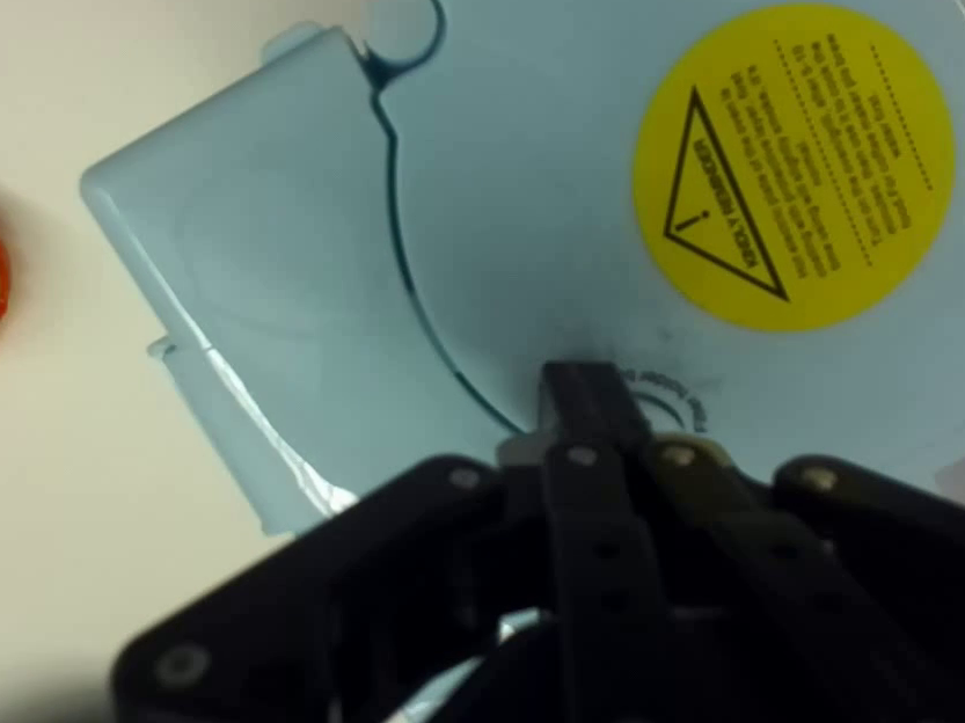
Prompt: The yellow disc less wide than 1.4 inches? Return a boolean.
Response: False

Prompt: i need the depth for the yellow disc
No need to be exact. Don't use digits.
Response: Seven inches

